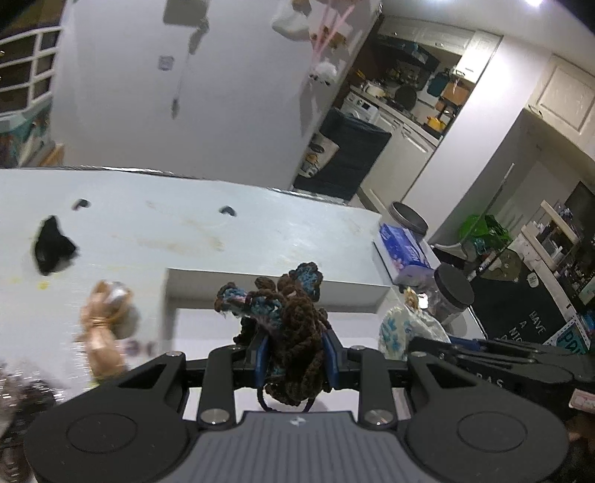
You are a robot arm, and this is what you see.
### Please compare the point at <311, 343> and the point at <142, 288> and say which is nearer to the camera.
the point at <311, 343>

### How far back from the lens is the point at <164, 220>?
~0.39 metres

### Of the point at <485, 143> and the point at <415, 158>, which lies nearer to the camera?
the point at <485, 143>

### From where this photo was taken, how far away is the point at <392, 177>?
~2.11 metres

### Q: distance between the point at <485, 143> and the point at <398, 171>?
~0.82 metres

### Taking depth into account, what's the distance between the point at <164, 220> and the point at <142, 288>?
~0.13 metres

